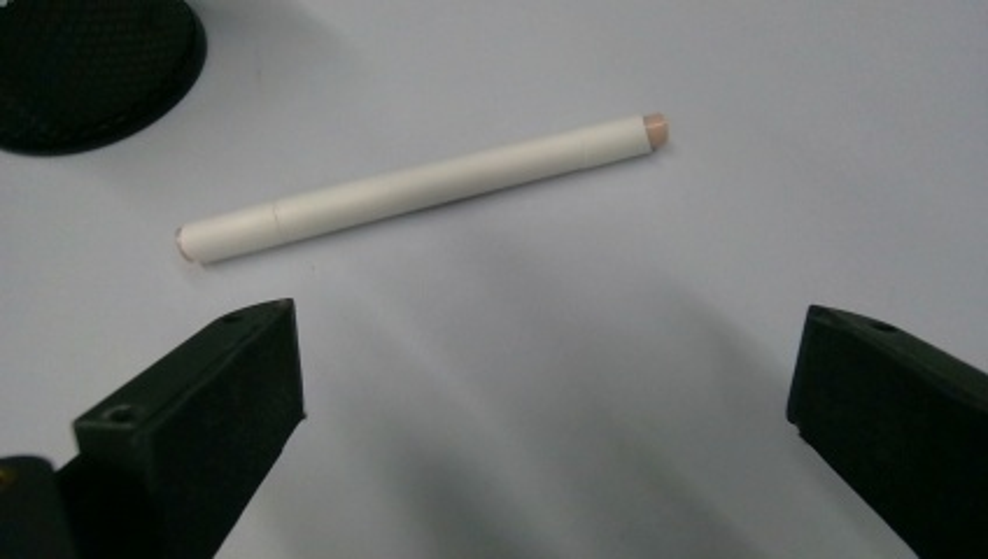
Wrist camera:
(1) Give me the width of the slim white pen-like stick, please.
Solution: 0.4 inches
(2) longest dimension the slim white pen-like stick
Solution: 5.8 inches
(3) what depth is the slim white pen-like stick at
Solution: 5.7 inches
